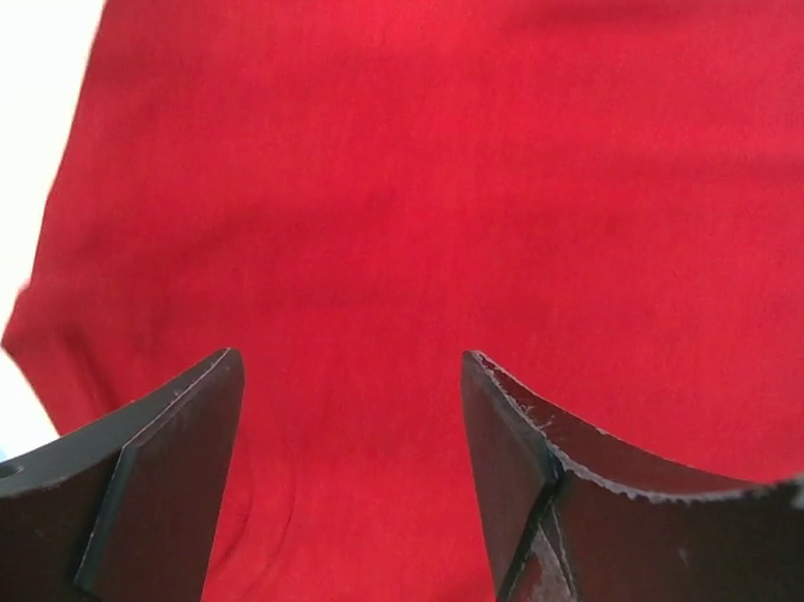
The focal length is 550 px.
How far to go forward till I'm level with the red cloth at (365, 155)?
[A] 118 mm
[B] 65 mm
[C] 20 mm
[D] 36 mm
A
Please report the left/right offset of the red cloth at (365, 155) from the gripper. In millimeters, please.
Right: 3 mm
